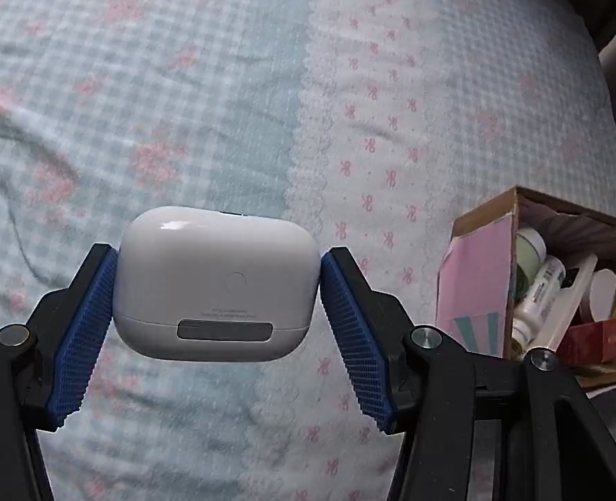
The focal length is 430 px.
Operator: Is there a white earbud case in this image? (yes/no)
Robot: yes
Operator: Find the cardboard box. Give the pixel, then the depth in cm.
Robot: (484, 221), 37.7 cm
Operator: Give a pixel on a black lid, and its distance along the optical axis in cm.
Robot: black lid not found
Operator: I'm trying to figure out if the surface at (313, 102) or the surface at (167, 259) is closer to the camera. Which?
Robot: the surface at (167, 259)
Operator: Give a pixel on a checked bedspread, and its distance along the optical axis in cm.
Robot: (14, 68), 31.2 cm
